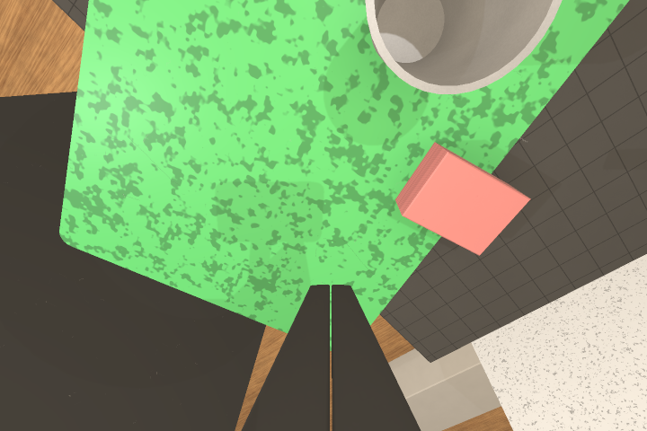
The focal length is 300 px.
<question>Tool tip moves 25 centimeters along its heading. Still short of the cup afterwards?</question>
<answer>no</answer>
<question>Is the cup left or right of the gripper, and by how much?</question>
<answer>6.7 centimeters to the right</answer>
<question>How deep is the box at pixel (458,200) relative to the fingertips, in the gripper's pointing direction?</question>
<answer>~11.4 centimeters</answer>
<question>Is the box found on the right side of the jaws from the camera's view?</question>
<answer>yes</answer>
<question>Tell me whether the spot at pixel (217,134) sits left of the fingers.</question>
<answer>yes</answer>
